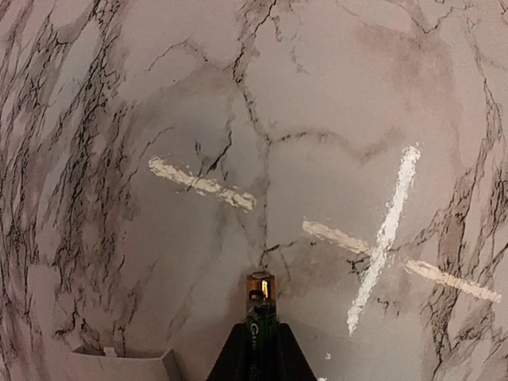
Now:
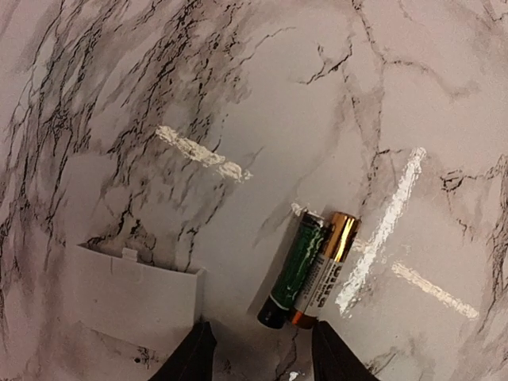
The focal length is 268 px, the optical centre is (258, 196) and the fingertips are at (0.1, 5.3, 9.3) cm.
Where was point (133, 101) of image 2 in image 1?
[60, 222]
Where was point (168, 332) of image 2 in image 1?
out of view
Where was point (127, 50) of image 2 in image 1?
[48, 171]
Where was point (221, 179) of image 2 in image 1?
[132, 289]
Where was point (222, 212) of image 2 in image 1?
[137, 315]
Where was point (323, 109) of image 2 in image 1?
[205, 215]
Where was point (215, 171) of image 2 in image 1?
[126, 282]
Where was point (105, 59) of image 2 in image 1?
[35, 181]
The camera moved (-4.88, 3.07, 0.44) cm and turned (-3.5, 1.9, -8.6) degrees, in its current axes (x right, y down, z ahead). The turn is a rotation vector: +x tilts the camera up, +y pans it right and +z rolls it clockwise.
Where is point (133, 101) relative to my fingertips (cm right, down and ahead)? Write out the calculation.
Match in image 1: (60, 222)
Lens distortion: too large to triangulate
Depth ≈ 9.8 cm
Right of the camera ≈ -5.2 cm
Down from the camera ≈ -3.9 cm
Offset = (right, down, depth) − fingertips = (-5.2, -3.9, 9.8) − (0.1, 5.3, 9.3) = (-5.3, -9.2, 0.5) cm
Between the fingers? no
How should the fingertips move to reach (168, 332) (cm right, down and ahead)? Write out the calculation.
Match in image 1: out of view, so can't triangulate
Depth ≈ 8.9 cm
Right of the camera ≈ -3.4 cm
Down from the camera ≈ 5.2 cm
Offset = (right, down, depth) − fingertips = (-3.4, 5.2, 8.9) − (0.1, 5.3, 9.3) = (-3.5, -0.1, -0.4) cm
Between the fingers? maybe
